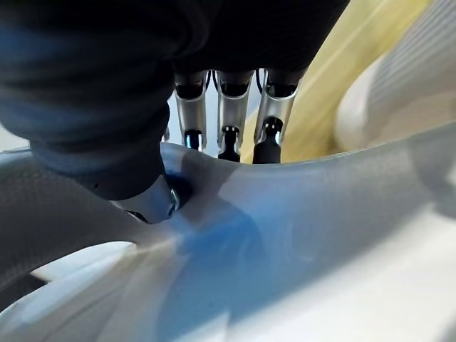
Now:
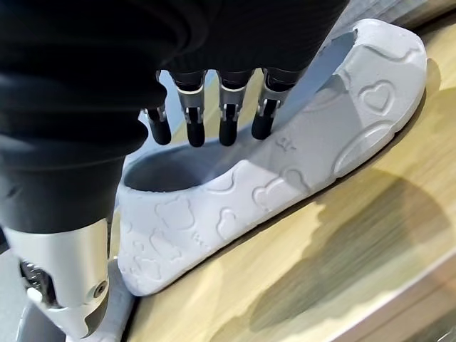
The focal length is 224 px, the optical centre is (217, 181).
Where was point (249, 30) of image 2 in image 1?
on the gripper
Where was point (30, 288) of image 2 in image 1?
moved
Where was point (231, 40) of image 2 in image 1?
on the gripper
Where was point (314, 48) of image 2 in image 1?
on the gripper
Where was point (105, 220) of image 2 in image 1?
on the gripper
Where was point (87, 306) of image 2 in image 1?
moved
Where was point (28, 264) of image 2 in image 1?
moved
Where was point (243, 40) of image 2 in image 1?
on the gripper
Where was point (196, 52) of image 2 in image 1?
on the gripper
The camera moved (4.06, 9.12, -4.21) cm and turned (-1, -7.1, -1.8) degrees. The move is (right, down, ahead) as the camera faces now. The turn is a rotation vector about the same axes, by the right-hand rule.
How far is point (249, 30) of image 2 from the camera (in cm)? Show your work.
In image 1: it moves with the camera, so can't triangulate
Estimated depth ≈ 6.1 cm
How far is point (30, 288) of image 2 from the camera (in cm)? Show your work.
In image 1: it moved, so can't triangulate
Estimated depth ≈ 7.3 cm
